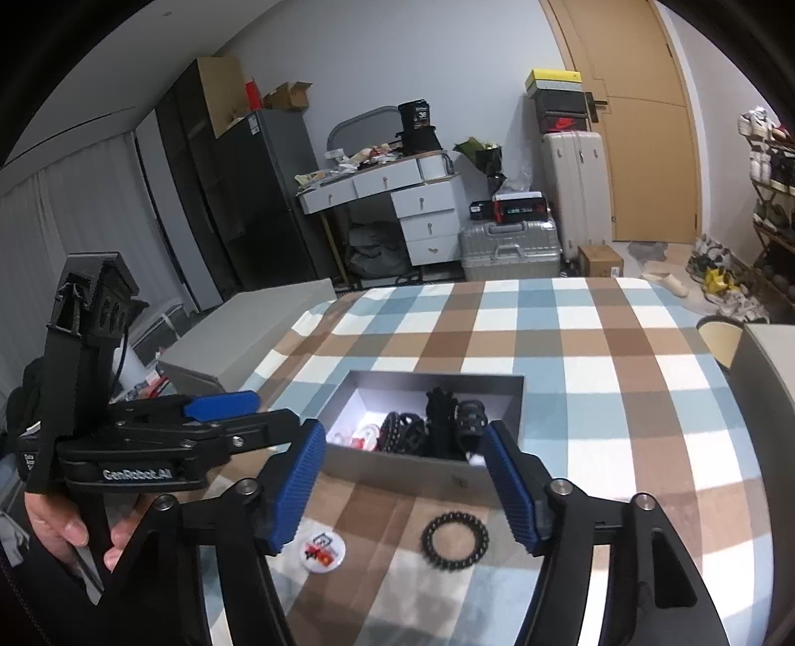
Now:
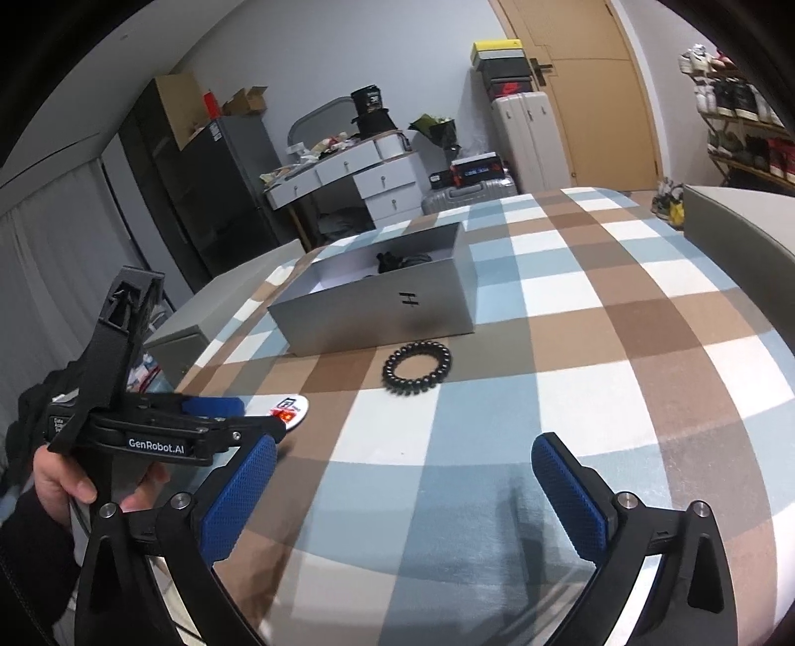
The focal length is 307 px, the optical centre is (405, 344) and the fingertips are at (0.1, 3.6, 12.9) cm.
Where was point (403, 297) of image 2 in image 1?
[454, 479]
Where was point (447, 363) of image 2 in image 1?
[484, 547]
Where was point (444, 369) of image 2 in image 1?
[480, 554]
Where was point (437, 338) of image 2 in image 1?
[479, 507]
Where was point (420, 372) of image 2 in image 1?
[458, 550]
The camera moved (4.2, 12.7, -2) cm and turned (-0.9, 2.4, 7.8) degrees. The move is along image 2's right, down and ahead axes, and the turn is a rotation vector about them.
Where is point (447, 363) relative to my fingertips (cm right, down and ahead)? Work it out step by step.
Match in image 1: (484, 547)
Lens distortion: too large to triangulate
Depth by eye: about 21.1 cm
Right of the camera = (x - centre x) * depth / focal length = (447 - 405) * 21.1 / 307 = 2.9 cm
Down from the camera = (y - centre y) * depth / focal length = (363 - 344) * 21.1 / 307 = 1.3 cm
Offset = (right, down, depth) - fingertips = (2.9, 1.3, 21.1) - (0.1, 3.6, 12.9) = (2.8, -2.3, 8.2) cm
Between the fingers? no
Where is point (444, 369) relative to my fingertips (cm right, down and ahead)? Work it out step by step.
Match in image 1: (480, 554)
Lens distortion: too large to triangulate
Depth by eye: about 20.7 cm
Right of the camera = (x - centre x) * depth / focal length = (444 - 405) * 20.7 / 307 = 2.6 cm
Down from the camera = (y - centre y) * depth / focal length = (369 - 344) * 20.7 / 307 = 1.7 cm
Offset = (right, down, depth) - fingertips = (2.6, 1.7, 20.7) - (0.1, 3.6, 12.9) = (2.5, -1.9, 7.8) cm
Between the fingers? no
